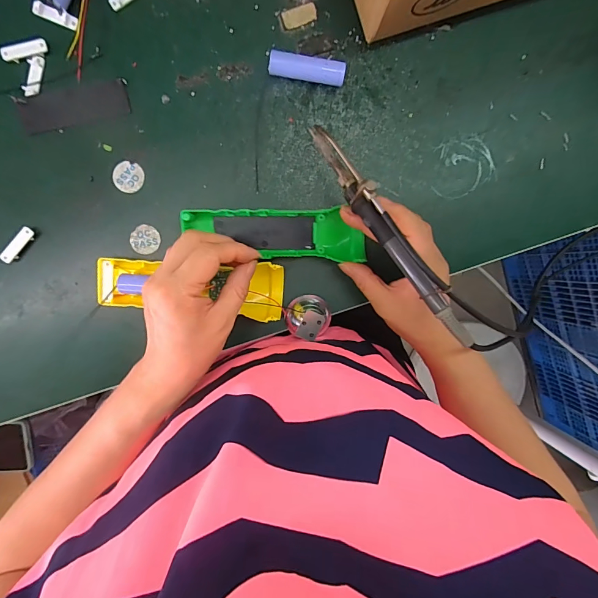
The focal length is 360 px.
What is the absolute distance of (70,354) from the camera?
1.135 feet

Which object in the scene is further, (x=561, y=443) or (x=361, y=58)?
(x=561, y=443)

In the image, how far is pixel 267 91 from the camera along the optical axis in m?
0.32

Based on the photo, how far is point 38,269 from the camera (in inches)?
12.99

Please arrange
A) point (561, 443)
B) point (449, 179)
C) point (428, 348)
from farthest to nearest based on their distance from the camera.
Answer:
point (561, 443) → point (449, 179) → point (428, 348)

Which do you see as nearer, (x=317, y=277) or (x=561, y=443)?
(x=317, y=277)

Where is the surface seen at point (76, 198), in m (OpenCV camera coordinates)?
(-0.202, -0.091, 0.322)

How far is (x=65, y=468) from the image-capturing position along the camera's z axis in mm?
261

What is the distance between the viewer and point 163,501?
178 mm

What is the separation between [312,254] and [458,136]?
17.8 cm

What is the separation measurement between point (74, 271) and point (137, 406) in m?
0.16

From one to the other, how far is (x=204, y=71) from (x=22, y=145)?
17.3cm

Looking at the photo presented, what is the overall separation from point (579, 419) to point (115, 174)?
1.25 m

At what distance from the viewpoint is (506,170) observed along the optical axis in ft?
1.11

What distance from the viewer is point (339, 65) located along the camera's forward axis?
0.31m

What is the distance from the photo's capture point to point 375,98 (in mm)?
325

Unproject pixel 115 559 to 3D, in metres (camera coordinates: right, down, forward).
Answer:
(-0.083, 0.117, 0.160)

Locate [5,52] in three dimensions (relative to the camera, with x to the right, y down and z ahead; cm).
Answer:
(-24.5, -20.5, 29.7)

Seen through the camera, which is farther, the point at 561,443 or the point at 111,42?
the point at 561,443

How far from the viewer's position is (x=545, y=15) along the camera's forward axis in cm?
31.9

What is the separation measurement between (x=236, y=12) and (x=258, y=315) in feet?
0.87

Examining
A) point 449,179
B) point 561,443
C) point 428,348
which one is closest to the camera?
point 428,348

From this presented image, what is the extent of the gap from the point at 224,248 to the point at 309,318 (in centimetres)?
11.0
